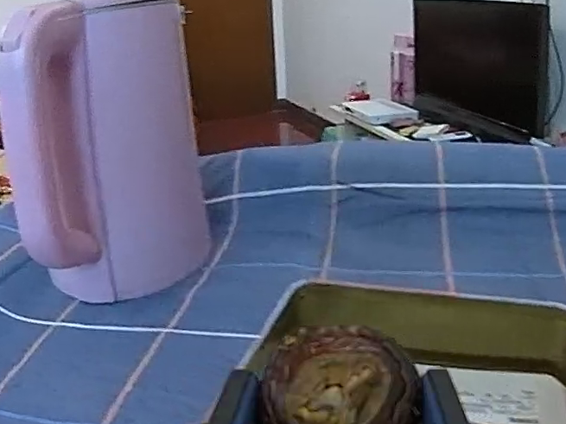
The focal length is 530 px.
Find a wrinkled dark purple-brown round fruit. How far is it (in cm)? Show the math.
Position in the image: (341, 391)
Edges: (260, 407), (419, 407)
Span in pixels = 419 - 260 = 159 px
Actual span ≈ 3.3 cm
Distance = focal length · actual span / span in pixels = 530 · 3.3 / 159 = 11.0 cm
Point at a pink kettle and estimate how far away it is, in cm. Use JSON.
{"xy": [92, 72], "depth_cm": 28.6}
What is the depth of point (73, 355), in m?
0.292
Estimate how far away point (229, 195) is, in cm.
45.7
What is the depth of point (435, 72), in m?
2.007
